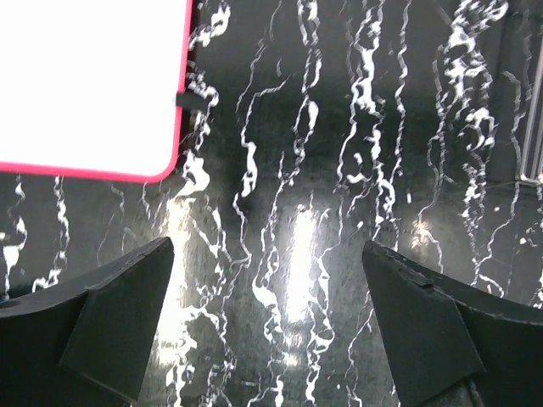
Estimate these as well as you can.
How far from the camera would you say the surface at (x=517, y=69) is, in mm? 348 mm
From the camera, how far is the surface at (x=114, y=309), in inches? 3.7 in
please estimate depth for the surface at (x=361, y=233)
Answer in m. 0.343 m
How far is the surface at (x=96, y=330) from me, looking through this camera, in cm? 8.5 cm
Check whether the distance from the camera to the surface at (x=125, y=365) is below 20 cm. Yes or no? yes
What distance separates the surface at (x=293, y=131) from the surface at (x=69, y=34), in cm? 19.5 cm
